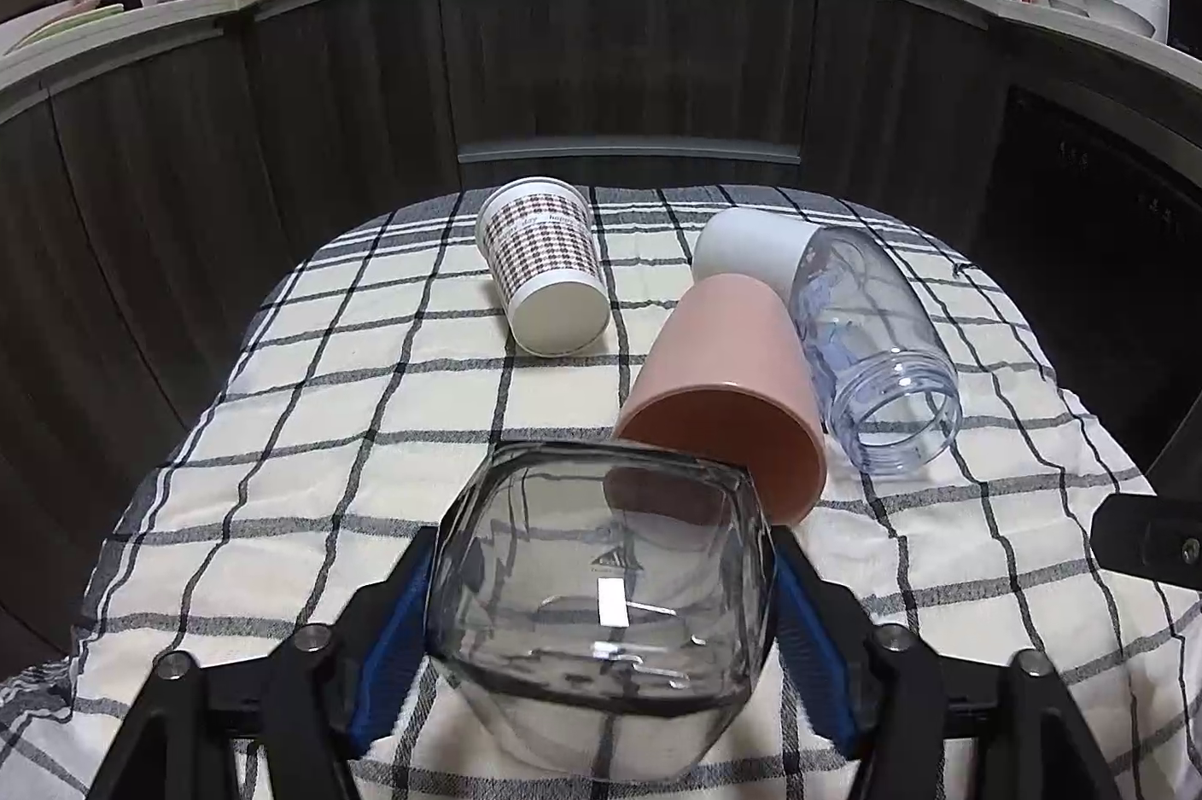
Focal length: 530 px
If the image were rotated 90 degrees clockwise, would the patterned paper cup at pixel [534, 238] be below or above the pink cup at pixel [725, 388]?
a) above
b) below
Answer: a
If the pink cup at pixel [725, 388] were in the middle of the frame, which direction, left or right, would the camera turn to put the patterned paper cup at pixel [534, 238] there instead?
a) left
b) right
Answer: a
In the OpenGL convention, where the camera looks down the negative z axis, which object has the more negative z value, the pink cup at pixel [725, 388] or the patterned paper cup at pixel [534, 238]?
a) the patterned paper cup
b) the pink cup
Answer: a
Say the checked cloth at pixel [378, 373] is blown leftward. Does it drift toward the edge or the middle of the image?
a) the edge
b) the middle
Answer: a
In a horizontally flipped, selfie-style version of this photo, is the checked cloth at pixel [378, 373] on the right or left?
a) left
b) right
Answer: b
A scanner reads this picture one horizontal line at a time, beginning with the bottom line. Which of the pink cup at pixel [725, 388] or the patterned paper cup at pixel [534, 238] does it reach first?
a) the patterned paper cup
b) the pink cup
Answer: b
